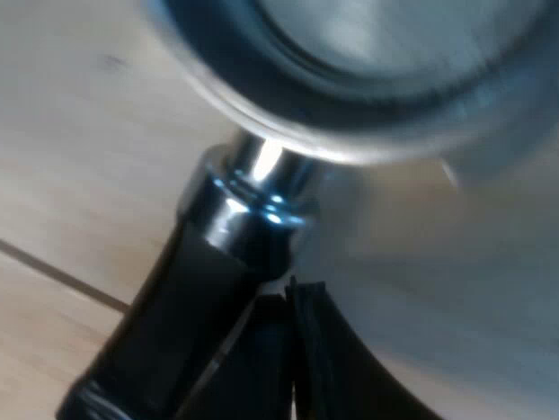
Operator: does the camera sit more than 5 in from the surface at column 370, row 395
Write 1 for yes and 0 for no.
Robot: 0
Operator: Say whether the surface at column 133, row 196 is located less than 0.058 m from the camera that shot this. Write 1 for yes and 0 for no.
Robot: 0
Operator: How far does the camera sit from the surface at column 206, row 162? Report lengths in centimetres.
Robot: 10.6 cm
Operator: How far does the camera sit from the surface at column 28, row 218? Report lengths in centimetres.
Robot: 14.1 cm
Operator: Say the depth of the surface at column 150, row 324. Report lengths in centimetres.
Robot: 11.0 cm
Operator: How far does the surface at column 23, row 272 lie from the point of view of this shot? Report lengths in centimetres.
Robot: 15.0 cm
